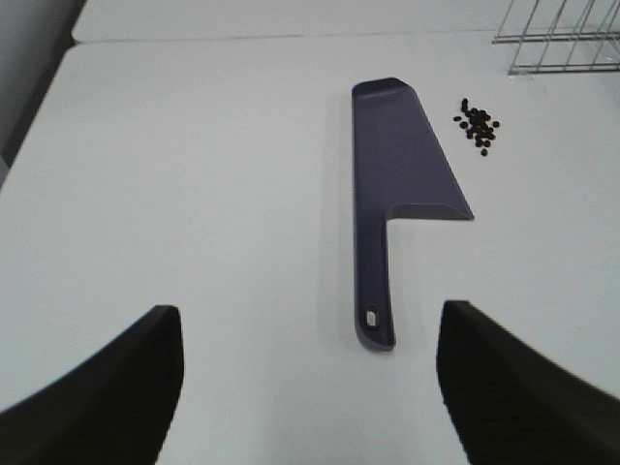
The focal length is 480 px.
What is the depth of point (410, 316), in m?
0.382
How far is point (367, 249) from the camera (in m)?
0.407
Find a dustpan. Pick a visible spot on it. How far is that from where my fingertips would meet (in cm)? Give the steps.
Where the fingertips would meet: at (308, 336), depth ≈ 12.1 cm
Dustpan: at (396, 174), depth ≈ 46.0 cm
Forward = object depth − fingertip depth = 46.0 − 12.1 = 33.9 cm
Right of the fingertips ≈ 8.5 cm
Down from the fingertips ≈ -6.7 cm
Distance = √(forward² + right² + down²) = √(33.9² + 8.5² + (-6.7)²) = 35.6 cm
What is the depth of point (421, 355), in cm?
36.4
